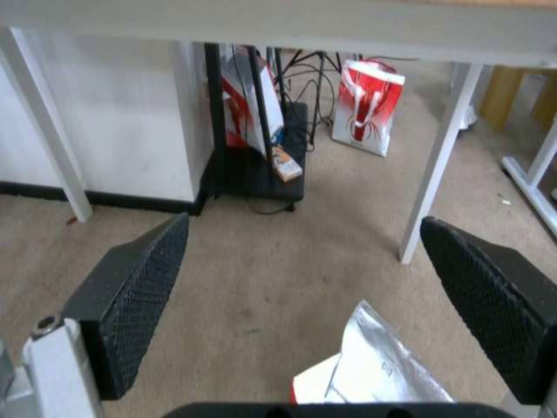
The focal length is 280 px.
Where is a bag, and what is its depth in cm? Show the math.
Location: (370, 89)
Edges: (338, 98), (393, 112)
Size in pixels = √((393 - 338)² + (112 - 98)²) = 57 px
Physical size ≈ 27.1 cm
Depth = focal length · physical size / size in pixels = 280 · 27.1 / 57 = 133.1 cm
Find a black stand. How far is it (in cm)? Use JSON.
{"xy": [238, 172], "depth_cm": 120.0}
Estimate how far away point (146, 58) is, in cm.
84.9
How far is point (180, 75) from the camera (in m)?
0.906
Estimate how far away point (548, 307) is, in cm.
7.1
